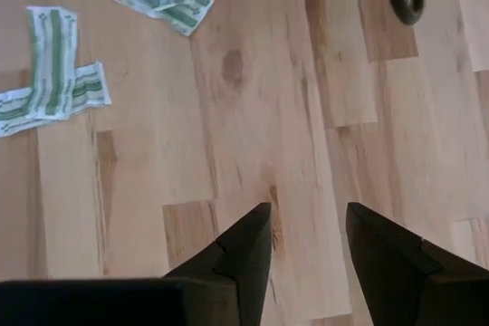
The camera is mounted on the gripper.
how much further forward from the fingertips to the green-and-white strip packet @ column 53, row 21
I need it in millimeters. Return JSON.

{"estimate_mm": 161}

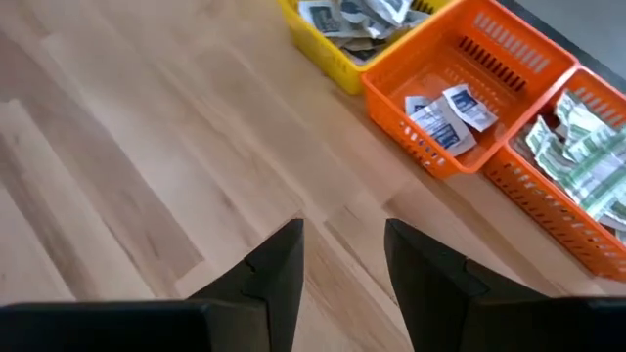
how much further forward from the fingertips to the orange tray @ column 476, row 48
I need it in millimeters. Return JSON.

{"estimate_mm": 239}

